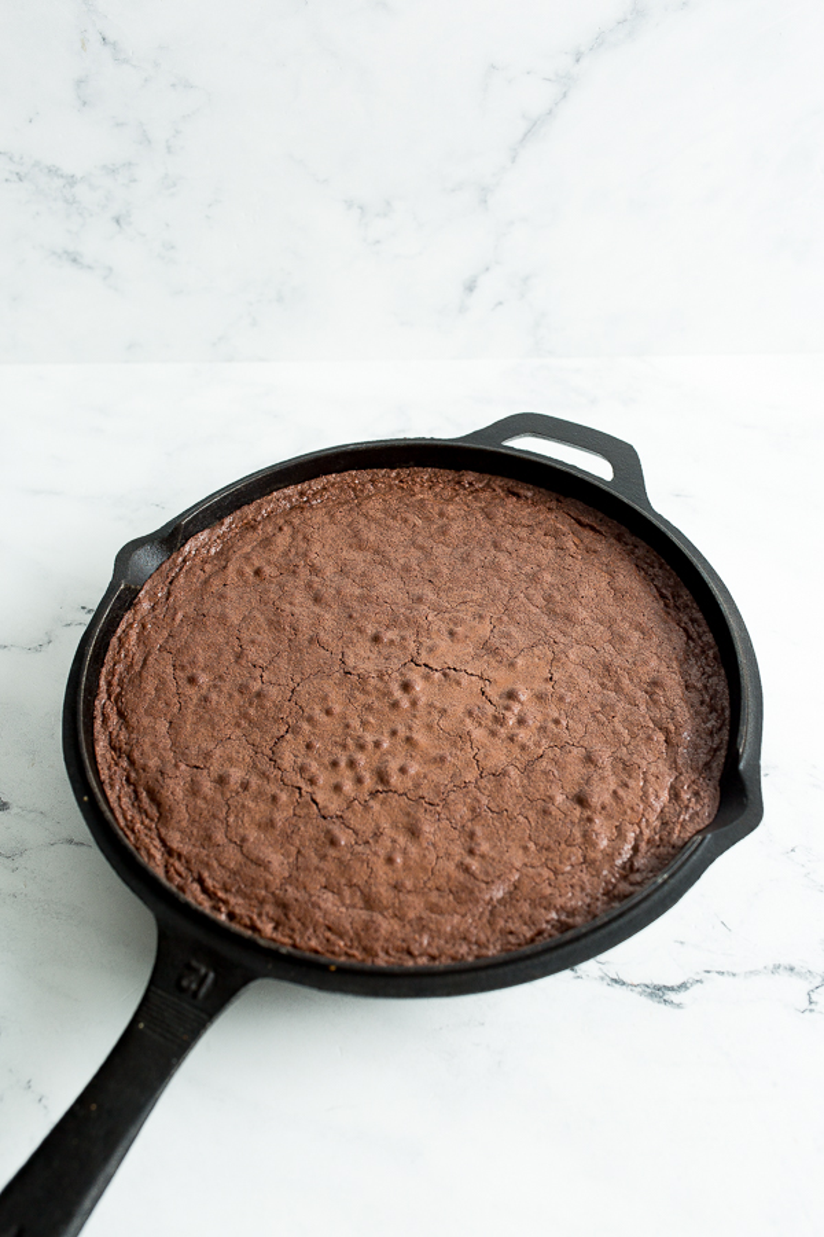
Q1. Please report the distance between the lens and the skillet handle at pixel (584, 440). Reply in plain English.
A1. The estimated depth of the skillet handle at pixel (584, 440) from the camera is 24 inches.

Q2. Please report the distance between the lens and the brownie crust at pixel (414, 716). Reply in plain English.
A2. The estimated depth of the brownie crust at pixel (414, 716) from the camera is 21 inches.

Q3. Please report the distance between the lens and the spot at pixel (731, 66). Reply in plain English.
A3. The estimated depth of the spot at pixel (731, 66) from the camera is 25 inches.

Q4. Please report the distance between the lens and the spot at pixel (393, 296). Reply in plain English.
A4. The estimated depth of the spot at pixel (393, 296) from the camera is 28 inches.

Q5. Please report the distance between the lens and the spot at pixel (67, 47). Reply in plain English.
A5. The estimated depth of the spot at pixel (67, 47) from the camera is 24 inches.

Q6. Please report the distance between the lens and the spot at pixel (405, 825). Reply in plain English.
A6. The estimated depth of the spot at pixel (405, 825) from the camera is 20 inches.

